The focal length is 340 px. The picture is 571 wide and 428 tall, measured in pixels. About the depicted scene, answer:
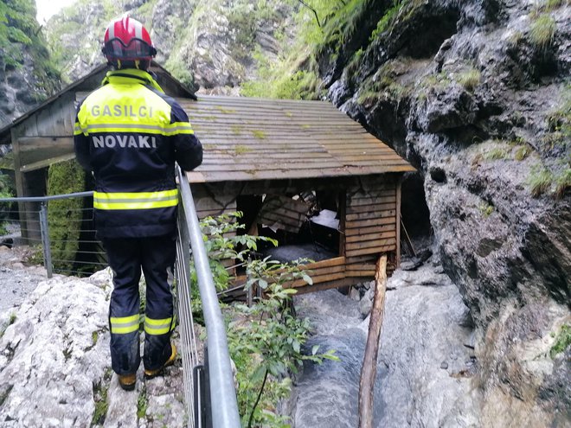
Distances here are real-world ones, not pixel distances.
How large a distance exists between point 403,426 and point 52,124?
36.6ft

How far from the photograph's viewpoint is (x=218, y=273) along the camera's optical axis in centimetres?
287

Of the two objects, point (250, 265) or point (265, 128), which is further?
point (265, 128)

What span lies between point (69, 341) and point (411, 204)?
1128cm

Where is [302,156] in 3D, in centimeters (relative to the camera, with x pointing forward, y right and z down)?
(783, 38, -130)

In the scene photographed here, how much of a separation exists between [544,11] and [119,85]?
7.42m

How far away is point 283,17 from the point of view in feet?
83.0

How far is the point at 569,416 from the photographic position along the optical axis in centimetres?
414

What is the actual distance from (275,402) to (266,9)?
28.0 meters

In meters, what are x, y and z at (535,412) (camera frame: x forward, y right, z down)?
(4.55, 3.31, 2.64)

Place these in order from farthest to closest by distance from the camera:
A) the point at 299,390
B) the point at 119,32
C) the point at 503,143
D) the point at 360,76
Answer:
the point at 360,76 → the point at 299,390 → the point at 503,143 → the point at 119,32

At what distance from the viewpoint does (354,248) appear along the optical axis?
27.8ft

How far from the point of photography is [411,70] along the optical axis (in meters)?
9.66

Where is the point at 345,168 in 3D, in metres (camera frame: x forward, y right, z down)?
(7.69, 1.35, -1.03)

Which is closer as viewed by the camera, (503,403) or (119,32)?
(119,32)

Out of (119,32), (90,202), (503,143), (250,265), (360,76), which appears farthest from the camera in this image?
(360,76)

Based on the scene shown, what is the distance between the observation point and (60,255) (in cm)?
797

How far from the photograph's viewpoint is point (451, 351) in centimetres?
682

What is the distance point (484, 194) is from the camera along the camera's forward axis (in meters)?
6.40

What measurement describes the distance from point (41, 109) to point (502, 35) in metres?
11.1

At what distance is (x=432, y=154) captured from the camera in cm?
843

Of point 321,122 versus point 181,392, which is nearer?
point 181,392

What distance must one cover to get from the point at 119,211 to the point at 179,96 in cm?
820
